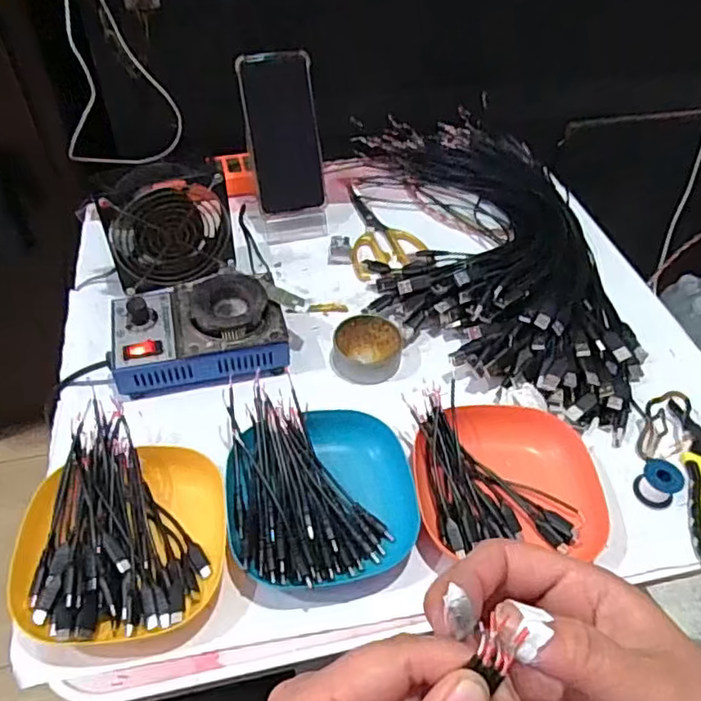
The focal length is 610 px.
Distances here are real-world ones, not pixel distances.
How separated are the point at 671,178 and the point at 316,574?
1.089m

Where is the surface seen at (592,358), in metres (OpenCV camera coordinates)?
(0.213, 0.007, 0.535)

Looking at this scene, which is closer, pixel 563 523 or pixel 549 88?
pixel 563 523

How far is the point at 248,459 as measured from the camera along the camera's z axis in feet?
1.516

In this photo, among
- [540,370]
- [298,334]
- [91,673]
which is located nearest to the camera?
[91,673]

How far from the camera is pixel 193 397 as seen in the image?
54.1cm

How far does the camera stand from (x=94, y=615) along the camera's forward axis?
1.285 feet

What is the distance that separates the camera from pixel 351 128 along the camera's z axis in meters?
0.772

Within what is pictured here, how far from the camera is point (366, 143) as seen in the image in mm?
777

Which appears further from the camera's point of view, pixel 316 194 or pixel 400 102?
pixel 400 102

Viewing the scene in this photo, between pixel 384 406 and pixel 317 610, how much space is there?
0.588 ft

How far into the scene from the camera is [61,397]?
1.772 ft

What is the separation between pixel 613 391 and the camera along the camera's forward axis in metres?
0.521

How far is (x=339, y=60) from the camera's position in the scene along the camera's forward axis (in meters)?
0.738

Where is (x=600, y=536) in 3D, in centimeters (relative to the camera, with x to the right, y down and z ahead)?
(18.1, 13.5, 44.0)

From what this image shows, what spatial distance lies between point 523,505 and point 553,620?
0.262 metres

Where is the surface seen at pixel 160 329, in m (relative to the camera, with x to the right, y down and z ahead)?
(-0.168, -0.019, 0.538)

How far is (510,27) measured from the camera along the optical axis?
29.52 inches

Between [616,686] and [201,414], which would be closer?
[616,686]

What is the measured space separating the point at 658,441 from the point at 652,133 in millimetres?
849

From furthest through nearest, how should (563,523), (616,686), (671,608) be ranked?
(671,608) > (563,523) > (616,686)

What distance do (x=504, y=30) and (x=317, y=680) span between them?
2.532 feet

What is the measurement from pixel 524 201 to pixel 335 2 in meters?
0.319
